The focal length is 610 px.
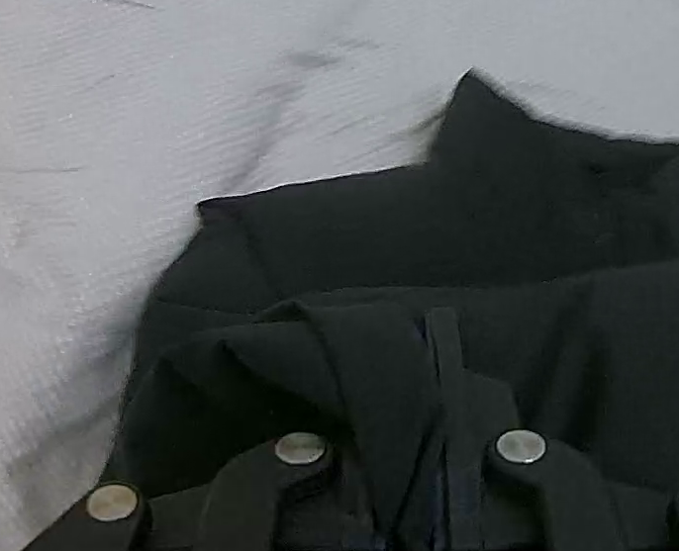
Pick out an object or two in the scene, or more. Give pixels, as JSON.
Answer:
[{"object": "large black garment", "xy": [570, 233]}]

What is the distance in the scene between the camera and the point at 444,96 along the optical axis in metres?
0.388

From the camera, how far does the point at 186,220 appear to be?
297 millimetres

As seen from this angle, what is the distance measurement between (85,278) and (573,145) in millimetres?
278

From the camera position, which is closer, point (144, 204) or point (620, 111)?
point (144, 204)

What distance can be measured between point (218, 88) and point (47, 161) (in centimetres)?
10.6

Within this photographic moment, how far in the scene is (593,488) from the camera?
7.5 centimetres

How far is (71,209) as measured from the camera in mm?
283

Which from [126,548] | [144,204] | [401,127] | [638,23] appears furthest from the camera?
[638,23]

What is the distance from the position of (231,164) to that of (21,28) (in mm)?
158

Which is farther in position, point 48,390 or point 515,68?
point 515,68

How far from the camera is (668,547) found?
67 mm

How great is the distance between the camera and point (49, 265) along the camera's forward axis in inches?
10.37

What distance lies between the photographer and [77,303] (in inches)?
9.91

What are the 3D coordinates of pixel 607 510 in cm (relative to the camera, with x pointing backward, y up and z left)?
(-7.1, -3.2, -3.3)

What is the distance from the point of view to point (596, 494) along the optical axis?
7.4 centimetres

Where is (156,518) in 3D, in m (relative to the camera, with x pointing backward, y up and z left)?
(-0.081, -0.035, 0.026)

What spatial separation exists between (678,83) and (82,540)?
57.5 centimetres
